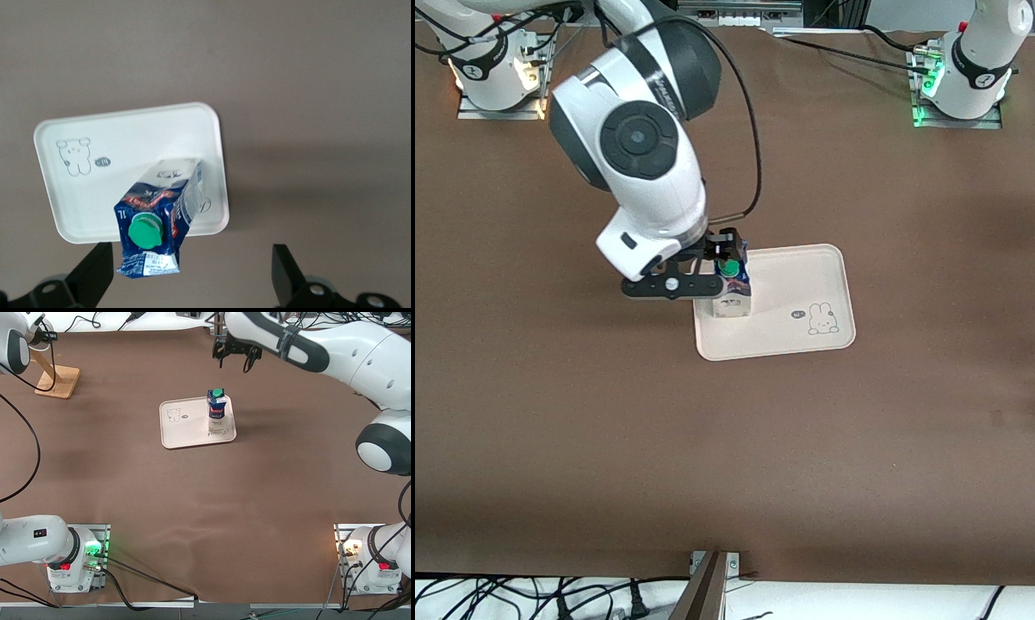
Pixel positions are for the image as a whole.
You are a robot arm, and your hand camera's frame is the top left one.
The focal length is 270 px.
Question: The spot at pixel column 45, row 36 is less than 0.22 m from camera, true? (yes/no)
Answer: no

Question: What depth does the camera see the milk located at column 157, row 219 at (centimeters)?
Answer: 26.2 cm

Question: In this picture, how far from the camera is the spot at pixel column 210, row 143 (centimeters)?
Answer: 43.8 cm

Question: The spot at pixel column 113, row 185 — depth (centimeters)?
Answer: 47.2 cm

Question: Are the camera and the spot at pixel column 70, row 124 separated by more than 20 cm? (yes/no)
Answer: yes

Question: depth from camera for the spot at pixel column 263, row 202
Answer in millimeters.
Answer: 451 mm

